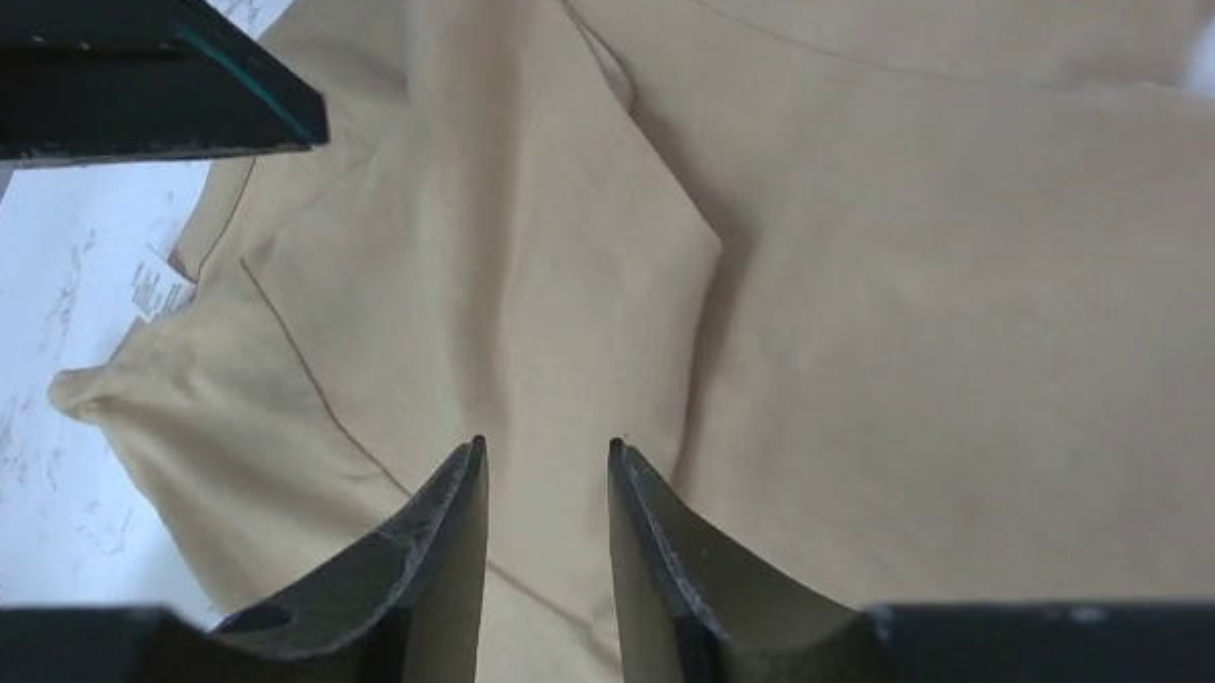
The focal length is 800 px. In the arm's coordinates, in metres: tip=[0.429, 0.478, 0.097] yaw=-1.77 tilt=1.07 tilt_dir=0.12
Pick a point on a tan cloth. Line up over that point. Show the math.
Tan cloth: at (880, 285)
Spot straight below the gripper: (693, 458)
Offset right in the picture ≈ 0.050 m
Offset up in the picture ≈ 0.041 m
Picture right, in the arm's axes = (cos(yaw), sin(yaw)) = (cos(-1.77), sin(-1.77)) = (-0.198, -0.980)
Picture up, in the arm's axes = (-sin(yaw), cos(yaw)) = (0.980, -0.198)
Move = offset right · picture right + offset up · picture up = 0.050 · (-0.198, -0.980) + 0.041 · (0.980, -0.198) = (0.030, -0.057) m
New position = tip + move = (0.429, 0.478) + (0.030, -0.057) = (0.459, 0.421) m
Length of the move = √(0.030² + (-0.057)²) = 0.064 m
Lined up before moving (within 0.02 m)? 0.064 ≥ 0.02, so no
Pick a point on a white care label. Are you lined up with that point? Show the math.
White care label: at (162, 289)
Spot straight below the gripper: (693, 458)
Offset right in the picture ≈ -0.235 m
Offset up in the picture ≈ 0.072 m
Picture right, in the arm's axes = (cos(yaw), sin(yaw)) = (cos(-1.77), sin(-1.77)) = (-0.198, -0.980)
Picture up, in the arm's axes = (-sin(yaw), cos(yaw)) = (0.980, -0.198)
Move = offset right · picture right + offset up · picture up = -0.235 · (-0.198, -0.980) + 0.072 · (0.980, -0.198) = (0.117, 0.216) m
New position = tip + move = (0.429, 0.478) + (0.117, 0.216) = (0.546, 0.694) m
Length of the move = √(0.117² + 0.216²) = 0.246 m
Lined up (within 0.02 m)? 0.246 ≥ 0.02, so no
